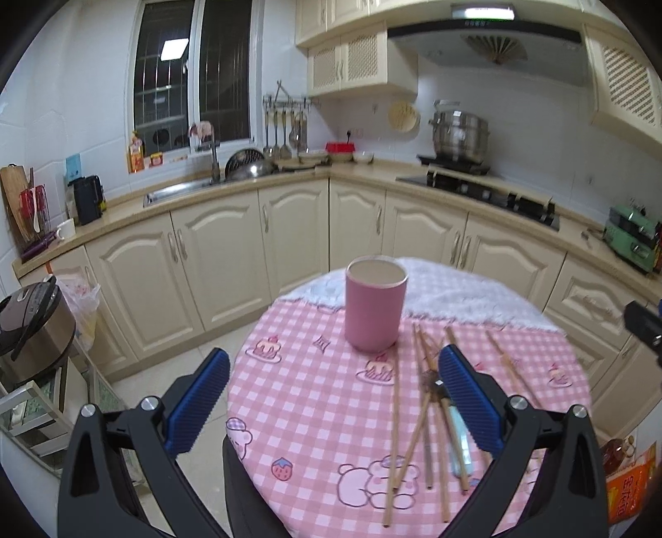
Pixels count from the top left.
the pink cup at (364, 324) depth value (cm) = 32.6
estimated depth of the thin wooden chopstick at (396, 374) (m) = 0.308
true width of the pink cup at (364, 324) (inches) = 2.9
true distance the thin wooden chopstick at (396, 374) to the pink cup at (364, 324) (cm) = 8.0
